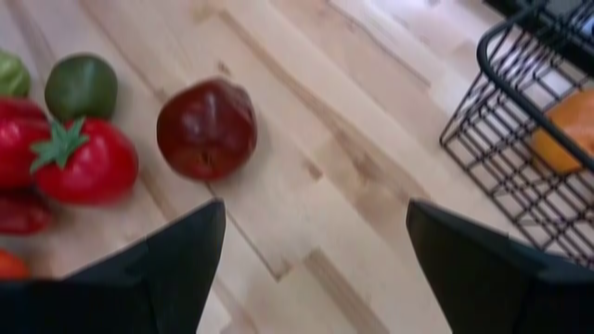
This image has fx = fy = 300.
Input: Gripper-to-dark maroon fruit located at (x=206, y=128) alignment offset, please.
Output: 7.3 centimeters to the left, 0.6 centimeters up
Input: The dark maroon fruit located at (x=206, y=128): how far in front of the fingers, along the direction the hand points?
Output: around 11.0 centimeters
